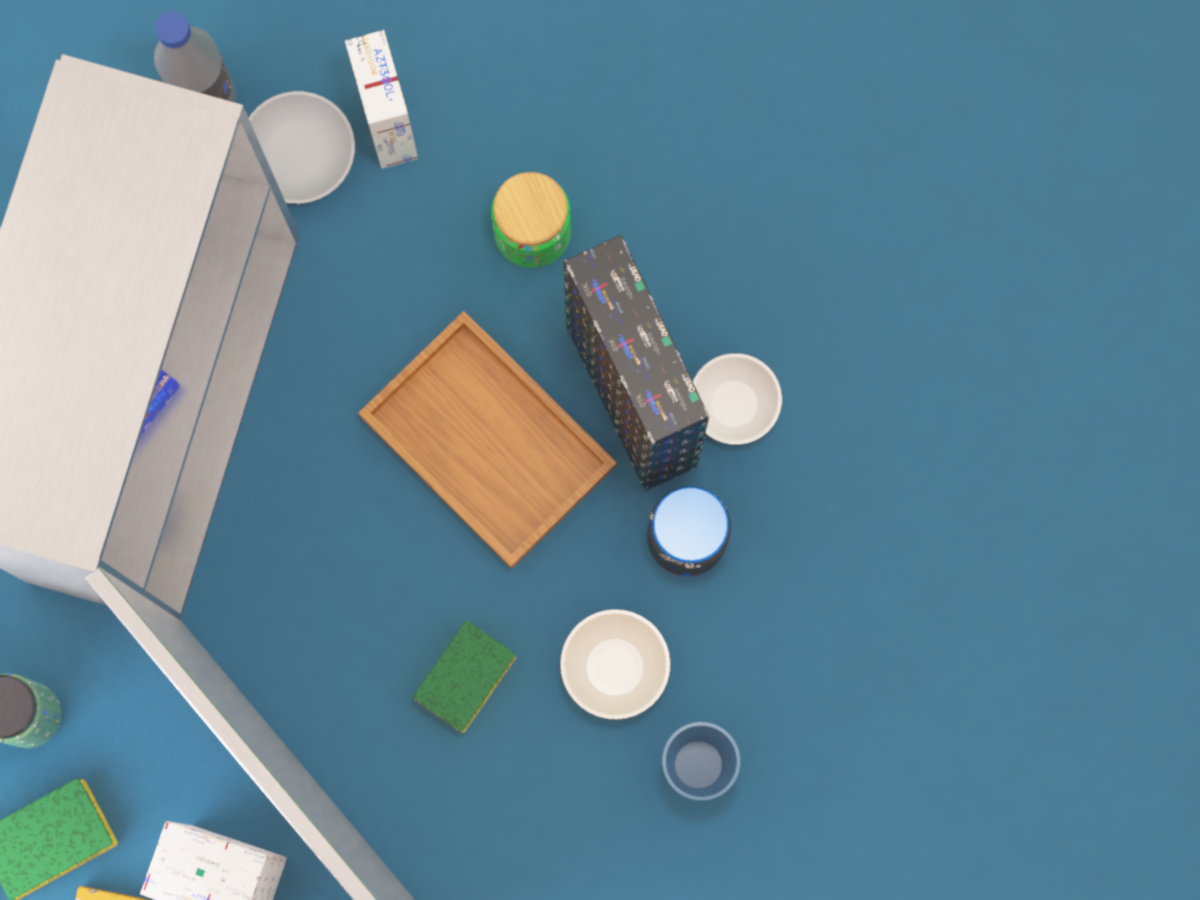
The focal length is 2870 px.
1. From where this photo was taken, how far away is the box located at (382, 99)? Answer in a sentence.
The depth at the box located at (382, 99) is 265 centimetres.
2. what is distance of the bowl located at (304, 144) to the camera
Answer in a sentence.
The estimated depth of the bowl located at (304, 144) from the camera is 282 centimetres.
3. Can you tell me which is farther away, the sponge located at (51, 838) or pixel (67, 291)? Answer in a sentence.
Out of the sponge located at (51, 838) and pixel (67, 291), the one further from the camera is the sponge located at (51, 838).
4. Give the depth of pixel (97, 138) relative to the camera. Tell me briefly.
Pixel (97, 138) has a depth from the camera of 234 centimetres.
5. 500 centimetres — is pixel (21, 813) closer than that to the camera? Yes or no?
yes
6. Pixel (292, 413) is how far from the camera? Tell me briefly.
The z-distance from the camera to pixel (292, 413) is 278 centimetres.
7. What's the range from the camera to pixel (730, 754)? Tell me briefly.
The distance from the camera to pixel (730, 754) is 268 centimetres.
